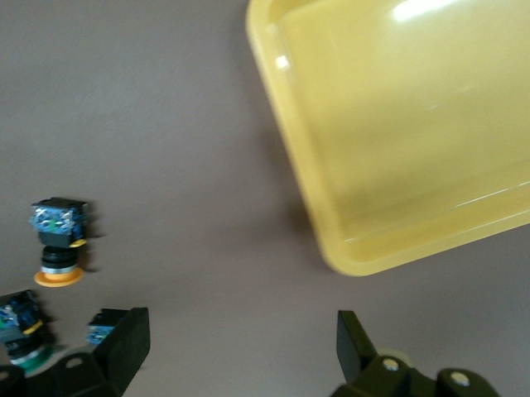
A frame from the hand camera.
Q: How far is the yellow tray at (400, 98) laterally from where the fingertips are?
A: 131 millimeters right or so.
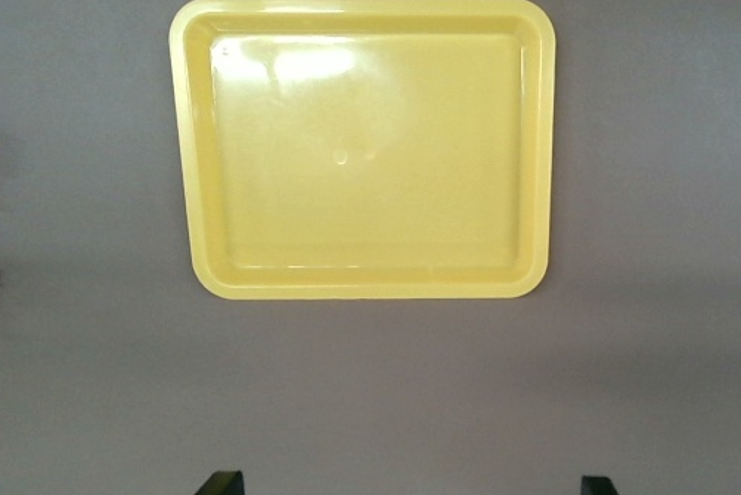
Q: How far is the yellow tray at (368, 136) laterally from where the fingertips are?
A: 67 millimeters left or so.
